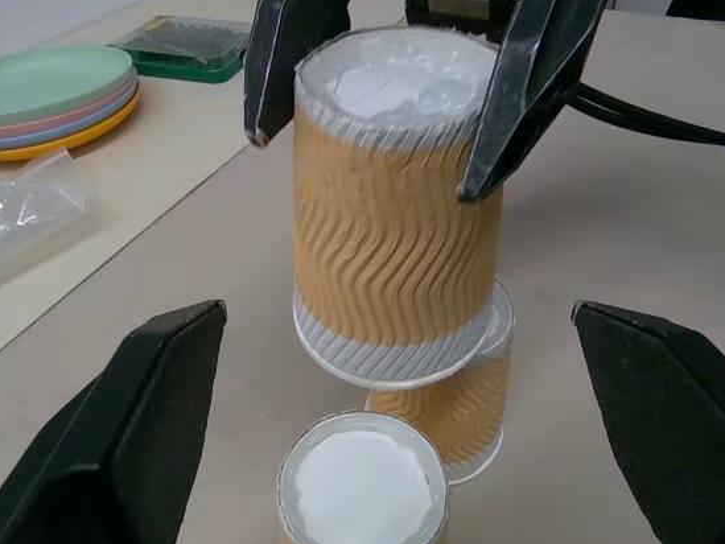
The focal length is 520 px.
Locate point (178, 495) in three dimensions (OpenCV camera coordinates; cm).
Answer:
(-2.7, 3.3, 7.6)

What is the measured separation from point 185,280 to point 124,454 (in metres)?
0.289

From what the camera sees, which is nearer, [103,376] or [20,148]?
[103,376]

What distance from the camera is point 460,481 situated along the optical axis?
23.2cm

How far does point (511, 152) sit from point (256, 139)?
0.060 metres

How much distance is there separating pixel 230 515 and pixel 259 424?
4.6 cm

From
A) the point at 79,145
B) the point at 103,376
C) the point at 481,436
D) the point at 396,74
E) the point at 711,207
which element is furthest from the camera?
the point at 79,145

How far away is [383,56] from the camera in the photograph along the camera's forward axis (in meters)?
0.127

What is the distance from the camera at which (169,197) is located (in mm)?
401

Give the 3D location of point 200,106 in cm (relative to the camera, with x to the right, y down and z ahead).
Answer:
(-16.0, -16.3, 51.5)

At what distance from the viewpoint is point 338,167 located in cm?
11.5

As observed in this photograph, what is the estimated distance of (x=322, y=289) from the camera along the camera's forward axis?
13.9 centimetres

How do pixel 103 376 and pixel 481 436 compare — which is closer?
pixel 103 376

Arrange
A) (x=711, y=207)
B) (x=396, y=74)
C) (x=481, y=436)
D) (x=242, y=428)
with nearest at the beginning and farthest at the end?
(x=396, y=74), (x=481, y=436), (x=242, y=428), (x=711, y=207)

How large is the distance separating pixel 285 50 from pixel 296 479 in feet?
0.385

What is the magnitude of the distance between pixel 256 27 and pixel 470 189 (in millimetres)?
67

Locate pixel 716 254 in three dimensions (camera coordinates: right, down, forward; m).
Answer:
(0.227, -0.011, 0.337)

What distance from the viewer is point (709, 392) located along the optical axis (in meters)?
0.066

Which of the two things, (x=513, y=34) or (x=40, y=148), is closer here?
(x=513, y=34)

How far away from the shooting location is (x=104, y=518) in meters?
0.060

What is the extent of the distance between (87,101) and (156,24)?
0.829 feet

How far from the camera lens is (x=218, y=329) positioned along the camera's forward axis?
0.323 feet

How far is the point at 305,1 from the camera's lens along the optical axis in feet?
0.421
